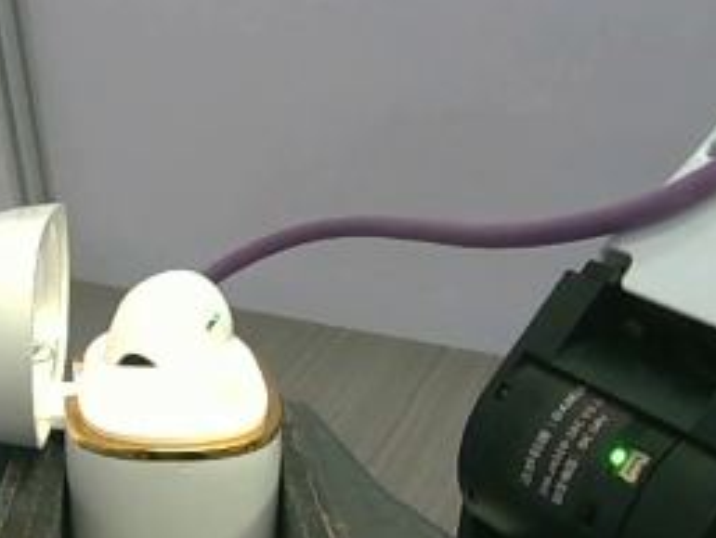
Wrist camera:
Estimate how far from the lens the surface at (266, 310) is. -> It's roughly 96.2 centimeters from the lens.
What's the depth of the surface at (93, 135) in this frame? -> Its depth is about 97.1 centimeters.
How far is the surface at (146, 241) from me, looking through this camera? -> 99.3 centimeters, roughly.
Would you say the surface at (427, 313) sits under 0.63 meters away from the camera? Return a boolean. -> False
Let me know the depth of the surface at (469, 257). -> Approximately 86.4 centimeters.
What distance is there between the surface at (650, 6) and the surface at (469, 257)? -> I get 22.5 centimeters.
